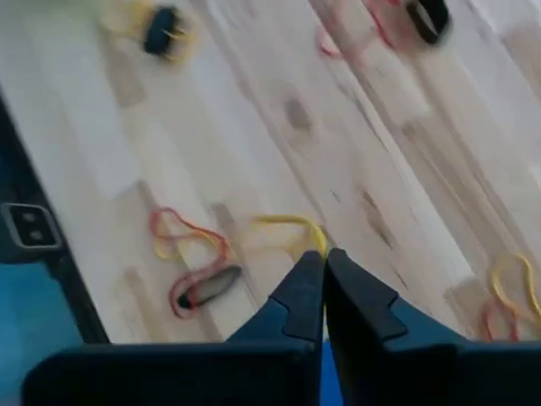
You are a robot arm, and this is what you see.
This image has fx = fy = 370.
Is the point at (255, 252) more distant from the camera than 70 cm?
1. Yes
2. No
2. No
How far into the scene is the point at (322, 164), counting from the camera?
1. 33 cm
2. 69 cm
1. 33 cm
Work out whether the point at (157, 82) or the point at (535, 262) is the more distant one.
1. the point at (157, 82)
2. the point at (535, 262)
1. the point at (157, 82)
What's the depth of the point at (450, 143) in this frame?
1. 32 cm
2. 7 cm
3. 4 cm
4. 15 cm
1. 32 cm
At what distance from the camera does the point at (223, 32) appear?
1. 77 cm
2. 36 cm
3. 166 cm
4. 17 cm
2. 36 cm
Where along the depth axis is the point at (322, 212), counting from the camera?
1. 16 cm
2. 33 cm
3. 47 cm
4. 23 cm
2. 33 cm
